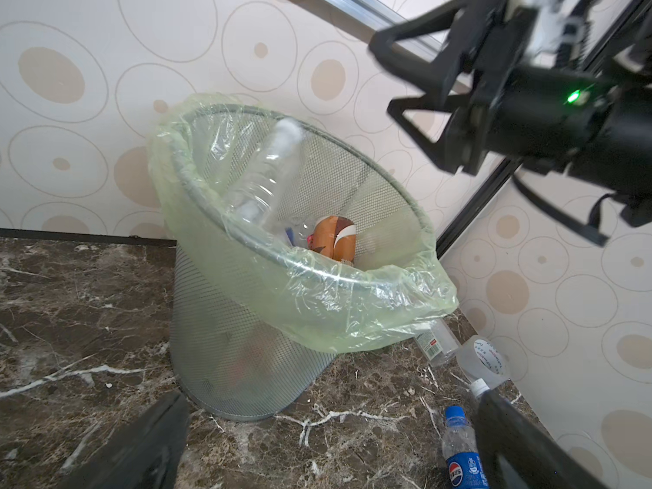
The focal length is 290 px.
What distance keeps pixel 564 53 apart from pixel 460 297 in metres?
0.737

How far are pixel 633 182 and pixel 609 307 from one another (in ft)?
1.923

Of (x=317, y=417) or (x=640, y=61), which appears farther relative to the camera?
(x=317, y=417)

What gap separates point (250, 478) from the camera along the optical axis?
33.3cm

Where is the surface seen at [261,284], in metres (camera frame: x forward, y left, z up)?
(0.193, 0.042, -0.024)

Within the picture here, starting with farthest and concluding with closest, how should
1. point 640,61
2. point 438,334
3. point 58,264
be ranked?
point 438,334
point 58,264
point 640,61

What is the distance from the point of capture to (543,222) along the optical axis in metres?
0.687

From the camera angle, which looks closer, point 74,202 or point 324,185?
point 324,185

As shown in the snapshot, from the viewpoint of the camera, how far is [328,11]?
1.322 feet

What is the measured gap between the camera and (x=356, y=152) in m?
0.391

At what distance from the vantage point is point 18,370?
12.36 inches

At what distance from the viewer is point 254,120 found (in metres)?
0.343

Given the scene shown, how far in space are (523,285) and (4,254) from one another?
3.191 ft

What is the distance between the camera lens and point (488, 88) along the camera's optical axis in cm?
16.9

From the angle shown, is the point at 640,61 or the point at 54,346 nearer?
the point at 640,61

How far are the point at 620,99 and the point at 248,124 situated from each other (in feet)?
1.037

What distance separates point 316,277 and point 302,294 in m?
0.013

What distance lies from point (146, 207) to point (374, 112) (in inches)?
16.88

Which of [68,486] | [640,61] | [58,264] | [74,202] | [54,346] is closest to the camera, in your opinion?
[68,486]

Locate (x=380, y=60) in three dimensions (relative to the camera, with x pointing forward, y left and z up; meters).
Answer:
(0.207, -0.039, 0.123)

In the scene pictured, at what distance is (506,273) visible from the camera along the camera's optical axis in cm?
75.0

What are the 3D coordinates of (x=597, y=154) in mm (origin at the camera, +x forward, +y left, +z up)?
(173, -163, 50)

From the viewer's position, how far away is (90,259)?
0.435 meters
